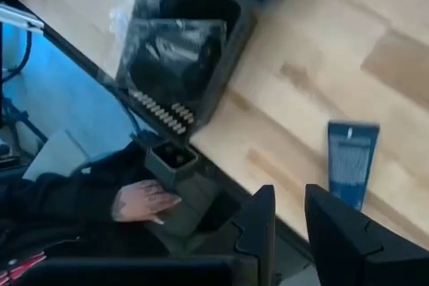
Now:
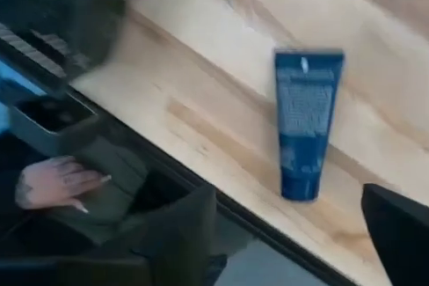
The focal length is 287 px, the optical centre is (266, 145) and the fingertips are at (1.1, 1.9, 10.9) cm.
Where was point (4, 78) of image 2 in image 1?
[141, 130]
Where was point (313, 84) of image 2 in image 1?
[355, 146]
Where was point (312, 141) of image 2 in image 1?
[353, 186]
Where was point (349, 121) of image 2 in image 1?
[382, 175]
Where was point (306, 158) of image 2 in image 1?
[348, 199]
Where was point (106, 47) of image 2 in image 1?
[211, 113]
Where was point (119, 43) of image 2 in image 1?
[219, 111]
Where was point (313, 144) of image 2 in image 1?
[354, 189]
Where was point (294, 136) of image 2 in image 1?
[340, 183]
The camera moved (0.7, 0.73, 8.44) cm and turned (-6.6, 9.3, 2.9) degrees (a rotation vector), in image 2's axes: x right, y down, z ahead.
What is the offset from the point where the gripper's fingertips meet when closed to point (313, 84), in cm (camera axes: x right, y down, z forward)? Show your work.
Same point in image 1: (355, 146)
Lens distortion: small
Corrected for the turn = (355, 146) rotated by (6.6, -9.3, -2.9) degrees = (305, 110)
Parallax in y = 110 − 84 = 26 px
Pixels from centre = 110 − 145 = -35 px
Depth = (focal length × move down − pixels from centre × move ahead) ÷ parallax = (287 × 0.73 − (-35) × 8.44) ÷ 26 = (209.51 − (-295.4)) ÷ 26 = 504.91 ÷ 26 = 19.4 cm
Right of the camera = (x − centre x) × depth ÷ focal length = (313 − 266) × 19.4 ÷ 287 = 3.2 cm
Down from the camera = (y − centre y) × depth ÷ focal length = (84 − 145) × 19.4 ÷ 287 = -4.1 cm
From the fingertips = (right, down, depth) − fingertips = (3.2, -4.1, 19.4) − (1.1, 1.9, 10.9) = (2.1, -6.0, 8.5) cm
Between the fingers? no
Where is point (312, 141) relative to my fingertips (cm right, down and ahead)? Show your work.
Same point in image 1: (353, 186)
Lens distortion: small
Corrected for the turn = (353, 186) rotated by (6.6, -9.3, -2.9) degrees = (305, 149)
Parallax in y = 149 − 141 = 8 px, too small to triangulate
Depth by eye ≈ 19.3 cm
Right of the camera = (x − centre x) × depth ÷ focal length = (312 − 266) × 19.3 ÷ 287 = 3.1 cm
Down from the camera = (y − centre y) × depth ÷ focal length = (141 − 145) × 19.3 ÷ 287 = -0.3 cm
From the fingertips = (right, down, depth) − fingertips = (3.1, -0.3, 19.3) − (1.1, 1.9, 10.9) = (2.0, -2.2, 8.4) cm
Between the fingers? no
